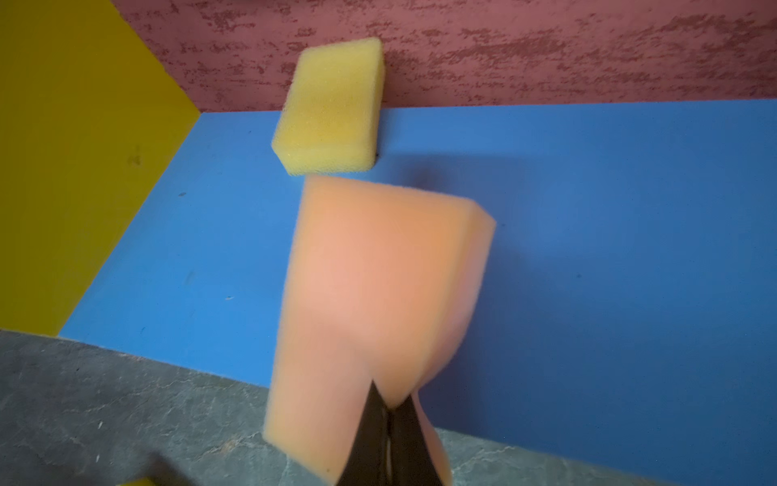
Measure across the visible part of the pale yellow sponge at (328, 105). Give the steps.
Actual span ≈ 7.3 cm
Edge pixels: (286, 101), (379, 111)
Apparent span = √((379 - 286)² + (111 - 101)²) = 94 px
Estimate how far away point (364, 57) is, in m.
0.219
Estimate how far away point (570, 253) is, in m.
0.145
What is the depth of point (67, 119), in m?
0.175
